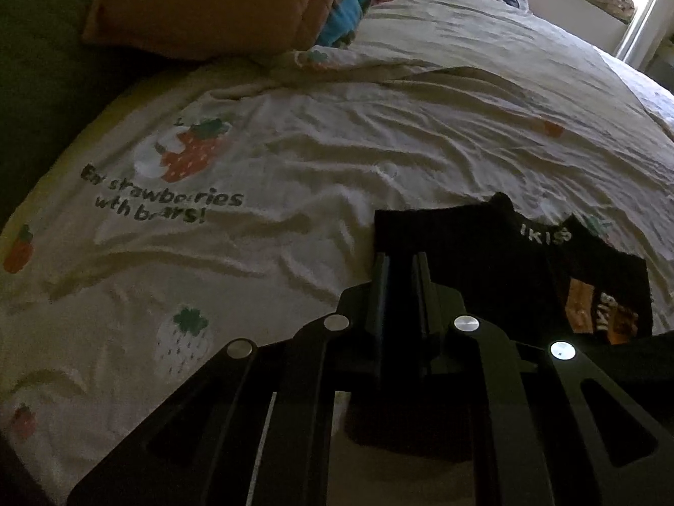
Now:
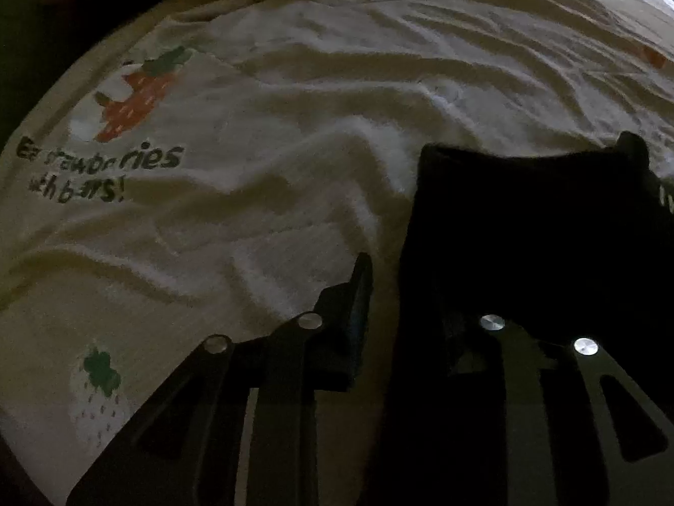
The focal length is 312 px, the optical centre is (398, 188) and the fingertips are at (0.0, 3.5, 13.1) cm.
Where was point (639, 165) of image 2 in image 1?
[503, 212]
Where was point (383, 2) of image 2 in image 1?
[355, 102]
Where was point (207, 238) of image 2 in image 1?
[264, 244]
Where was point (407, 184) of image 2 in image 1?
[367, 221]
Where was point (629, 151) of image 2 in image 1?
[494, 204]
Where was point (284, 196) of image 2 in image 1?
[306, 224]
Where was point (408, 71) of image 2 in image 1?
[369, 157]
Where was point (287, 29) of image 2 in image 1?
[295, 120]
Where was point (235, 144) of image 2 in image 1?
[275, 195]
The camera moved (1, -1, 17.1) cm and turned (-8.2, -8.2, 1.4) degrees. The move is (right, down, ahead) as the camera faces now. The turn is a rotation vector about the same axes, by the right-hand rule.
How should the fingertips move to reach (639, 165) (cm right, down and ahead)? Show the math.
Same point in image 1: (503, 212)
Lens distortion: too large to triangulate
Depth by eye ~ 16.5 cm
Right of the camera ~ 16.4 cm
Down from the camera ~ -1.6 cm
Offset = (right, down, depth) - fingertips = (16.4, -1.6, 16.5) - (0.0, 3.5, 13.1) = (16.4, -5.1, 3.4) cm
Between the fingers? no
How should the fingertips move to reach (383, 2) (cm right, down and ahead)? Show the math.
Same point in image 1: (355, 102)
Lens distortion: too large to triangulate
Depth by eye ~ 27.0 cm
Right of the camera ~ -1.5 cm
Down from the camera ~ -18.5 cm
Offset = (right, down, depth) - fingertips = (-1.5, -18.5, 27.0) - (0.0, 3.5, 13.1) = (-1.5, -22.0, 13.9) cm
Between the fingers? no
